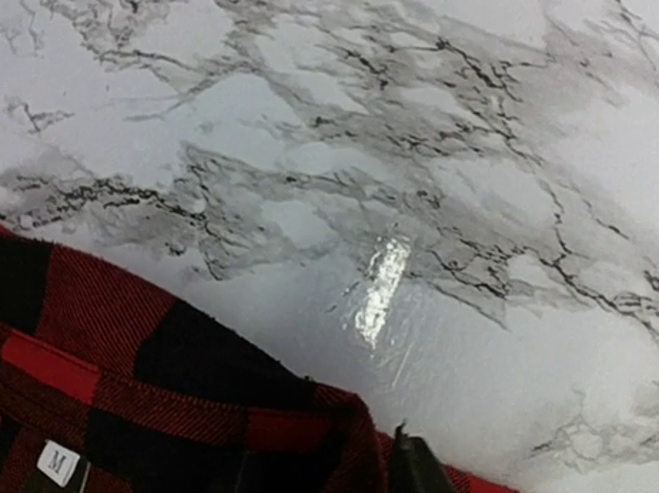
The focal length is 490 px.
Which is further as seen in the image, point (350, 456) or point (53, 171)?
point (53, 171)

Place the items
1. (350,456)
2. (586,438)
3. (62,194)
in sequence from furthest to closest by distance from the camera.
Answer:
(62,194) > (586,438) > (350,456)

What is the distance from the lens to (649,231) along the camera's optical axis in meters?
0.148

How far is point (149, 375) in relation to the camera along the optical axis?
99mm

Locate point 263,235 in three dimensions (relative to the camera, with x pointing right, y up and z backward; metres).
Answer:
(-0.020, 0.003, -0.150)

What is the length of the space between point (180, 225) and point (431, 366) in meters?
0.089

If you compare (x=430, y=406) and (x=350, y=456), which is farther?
(x=430, y=406)

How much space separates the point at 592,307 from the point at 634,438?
48 mm

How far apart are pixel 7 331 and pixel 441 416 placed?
123mm

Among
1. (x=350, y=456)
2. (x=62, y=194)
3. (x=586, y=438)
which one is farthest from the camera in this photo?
(x=62, y=194)

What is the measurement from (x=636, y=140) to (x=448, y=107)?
7.5 centimetres

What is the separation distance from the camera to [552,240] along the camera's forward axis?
0.487ft

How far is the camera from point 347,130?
157 mm

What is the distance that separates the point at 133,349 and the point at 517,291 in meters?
0.111

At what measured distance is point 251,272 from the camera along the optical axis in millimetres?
148

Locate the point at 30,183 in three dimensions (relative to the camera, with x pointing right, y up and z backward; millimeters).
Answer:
(-109, 22, -156)

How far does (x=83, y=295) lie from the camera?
10.8 cm

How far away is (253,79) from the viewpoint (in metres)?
0.162

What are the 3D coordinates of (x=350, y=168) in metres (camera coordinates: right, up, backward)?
(0.007, 0.025, -0.154)

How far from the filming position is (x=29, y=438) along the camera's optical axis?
0.327 ft

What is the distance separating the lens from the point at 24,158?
0.158 m

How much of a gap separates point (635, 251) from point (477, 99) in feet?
0.251

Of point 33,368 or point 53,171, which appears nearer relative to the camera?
point 33,368
